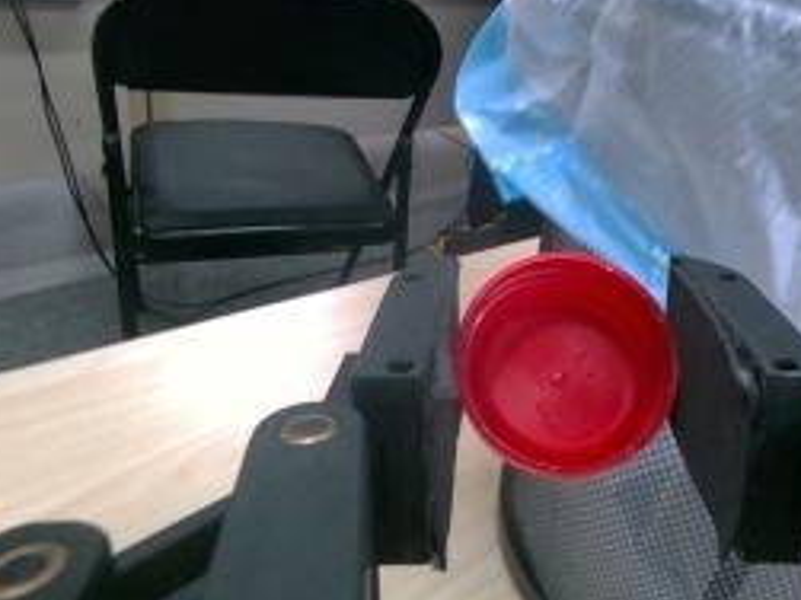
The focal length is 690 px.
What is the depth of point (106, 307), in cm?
136.4
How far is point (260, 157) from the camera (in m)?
1.15
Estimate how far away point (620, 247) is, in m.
0.18
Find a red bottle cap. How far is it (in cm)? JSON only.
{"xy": [566, 333], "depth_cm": 10.5}
